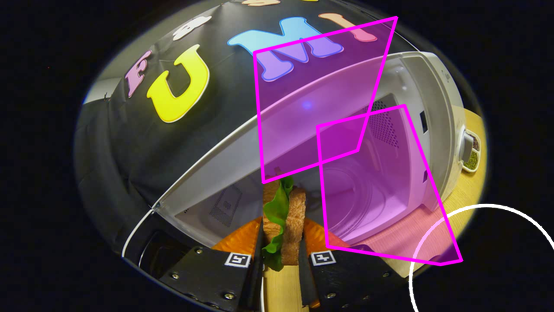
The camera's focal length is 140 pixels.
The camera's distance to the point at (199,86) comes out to 0.348 meters.
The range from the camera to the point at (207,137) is 0.423 meters.
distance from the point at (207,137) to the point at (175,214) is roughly 0.369 meters
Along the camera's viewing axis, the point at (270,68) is 0.344 meters out.
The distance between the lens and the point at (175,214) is 0.113 meters.
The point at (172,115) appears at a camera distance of 0.382 meters.
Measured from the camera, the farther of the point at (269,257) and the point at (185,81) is the point at (185,81).
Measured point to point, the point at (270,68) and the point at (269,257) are 0.480 meters apart.
